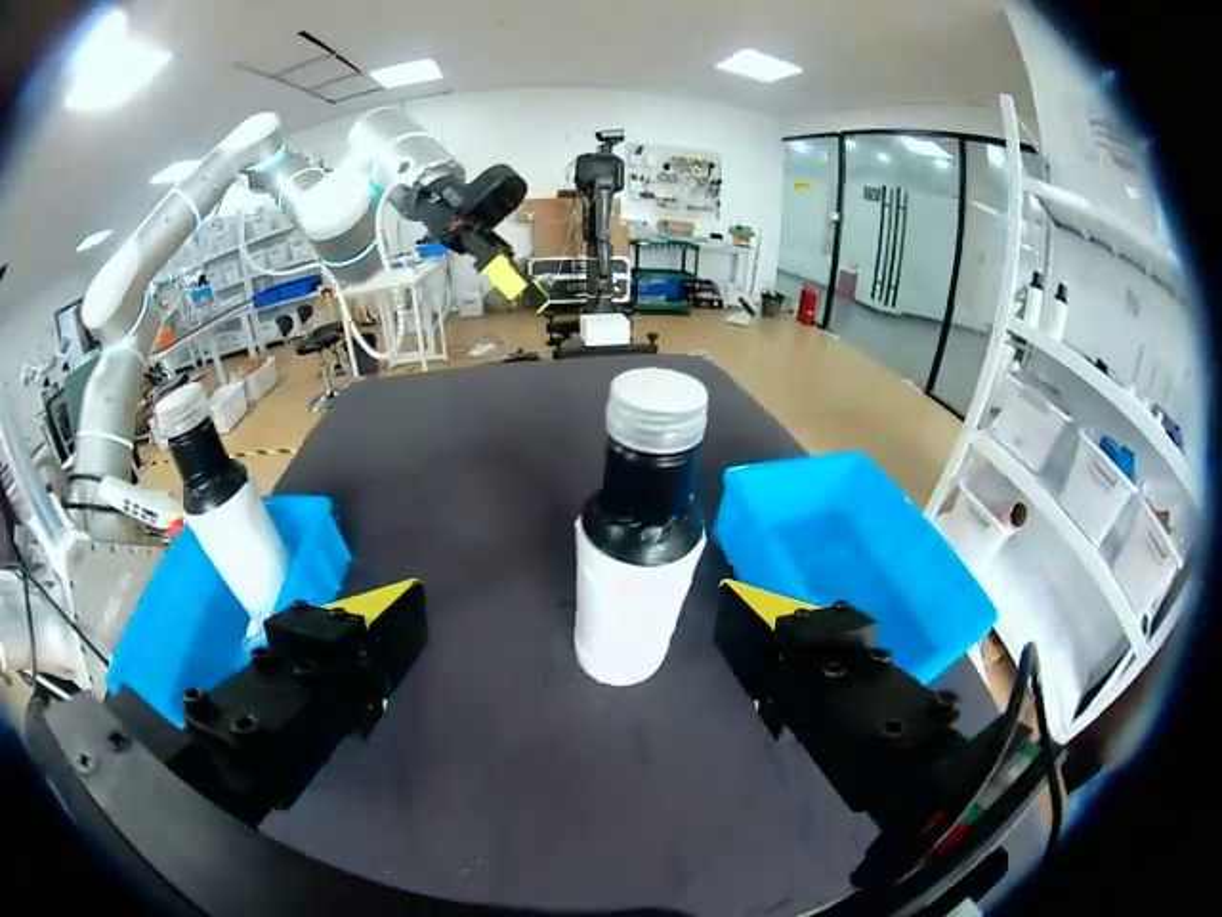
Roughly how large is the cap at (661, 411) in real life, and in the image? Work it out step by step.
Actual size ≈ 3.8 cm
Edges: (607, 402), (705, 419)
Size in the image = √((705 − 607)² + (419 − 402)²) = 99 px
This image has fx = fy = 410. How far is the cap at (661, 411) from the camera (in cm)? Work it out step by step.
Distance from the camera = focal length × actual size / size in the image = 410 × 3.8 / 99 = 15.7 cm
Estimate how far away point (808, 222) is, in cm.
369.0
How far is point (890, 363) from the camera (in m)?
3.010
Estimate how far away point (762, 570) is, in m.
0.265
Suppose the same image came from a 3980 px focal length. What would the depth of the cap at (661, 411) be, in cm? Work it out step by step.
Distance from the camera = focal length × actual size / size in the image = 3980 × 3.8 / 99 = 152.8 cm
